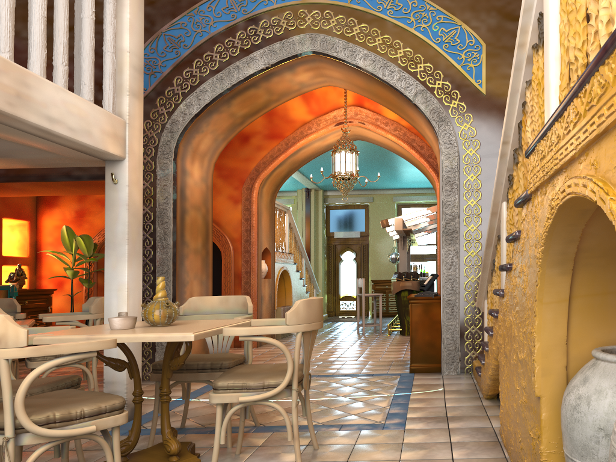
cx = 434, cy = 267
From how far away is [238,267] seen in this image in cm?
1013

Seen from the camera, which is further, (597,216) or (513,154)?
(513,154)

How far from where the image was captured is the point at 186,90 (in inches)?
274

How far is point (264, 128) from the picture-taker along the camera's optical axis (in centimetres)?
1017

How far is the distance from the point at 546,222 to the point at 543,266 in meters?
0.25

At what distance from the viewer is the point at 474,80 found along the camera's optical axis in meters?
6.97

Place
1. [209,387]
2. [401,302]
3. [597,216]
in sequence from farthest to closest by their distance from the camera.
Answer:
1. [401,302]
2. [209,387]
3. [597,216]

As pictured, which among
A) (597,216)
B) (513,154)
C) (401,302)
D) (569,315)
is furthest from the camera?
(401,302)

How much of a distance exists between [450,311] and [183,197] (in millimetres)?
4062

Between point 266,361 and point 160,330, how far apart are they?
5.38 meters

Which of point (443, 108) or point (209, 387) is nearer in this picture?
point (209, 387)

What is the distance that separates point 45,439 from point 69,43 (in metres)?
6.72

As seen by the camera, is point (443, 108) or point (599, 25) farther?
point (443, 108)

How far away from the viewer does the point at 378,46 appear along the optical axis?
22.9 ft

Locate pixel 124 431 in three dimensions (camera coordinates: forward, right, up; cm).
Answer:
(450, -268, -144)

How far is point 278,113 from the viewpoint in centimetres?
1007

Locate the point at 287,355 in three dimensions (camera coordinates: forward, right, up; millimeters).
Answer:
(3283, -911, -564)

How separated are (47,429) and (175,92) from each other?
5736mm

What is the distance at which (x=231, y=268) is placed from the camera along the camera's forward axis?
398 inches

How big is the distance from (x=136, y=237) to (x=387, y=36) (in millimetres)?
4142

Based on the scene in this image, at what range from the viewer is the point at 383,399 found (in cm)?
548

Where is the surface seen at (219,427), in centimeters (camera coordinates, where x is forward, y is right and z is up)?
(326, -133, -102)

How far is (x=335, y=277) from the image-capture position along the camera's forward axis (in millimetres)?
18138
